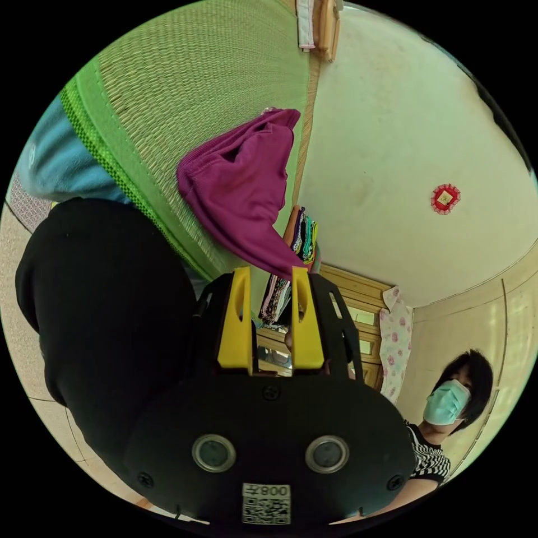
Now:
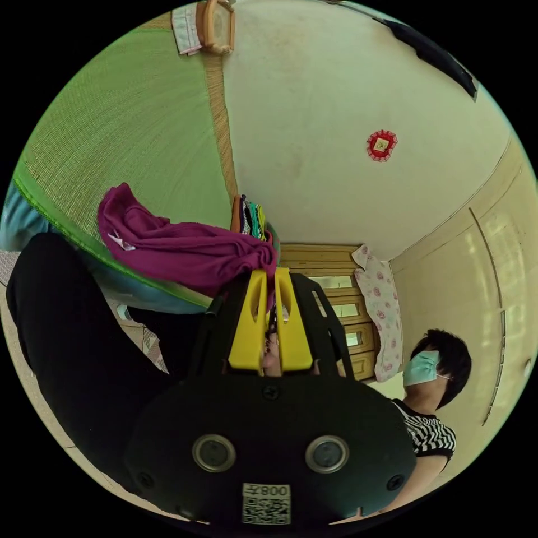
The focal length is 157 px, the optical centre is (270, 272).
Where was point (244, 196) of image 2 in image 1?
[303, 209]
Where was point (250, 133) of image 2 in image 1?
[329, 150]
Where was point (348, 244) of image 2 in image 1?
[383, 281]
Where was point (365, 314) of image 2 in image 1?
[376, 355]
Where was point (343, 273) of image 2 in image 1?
[369, 309]
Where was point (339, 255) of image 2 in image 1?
[371, 291]
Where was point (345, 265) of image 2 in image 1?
[373, 302]
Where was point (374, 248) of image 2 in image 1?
[405, 292]
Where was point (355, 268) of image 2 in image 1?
[382, 307]
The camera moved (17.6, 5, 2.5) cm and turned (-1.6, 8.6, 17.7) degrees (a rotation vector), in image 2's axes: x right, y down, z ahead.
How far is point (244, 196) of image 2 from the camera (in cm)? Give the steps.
Same point in image 1: (303, 209)
Lens distortion: too large to triangulate
Estimated depth: about 155.1 cm
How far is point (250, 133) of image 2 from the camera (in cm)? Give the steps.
Same point in image 1: (329, 150)
Lens distortion: too large to triangulate
Estimated depth: about 104.2 cm
